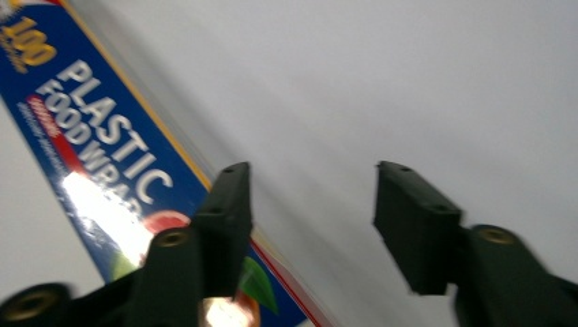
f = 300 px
camera-to-spot at (x=66, y=303) distance: 5.3 centimeters
camera-to-spot at (x=469, y=128) distance: 18.2 centimeters
distance camera to the spot at (x=575, y=146): 17.4 centimeters
camera distance difference the spot at (x=173, y=32) vs the spot at (x=93, y=176): 10.0 centimeters
the spot at (x=445, y=23) depth: 20.6 centimeters
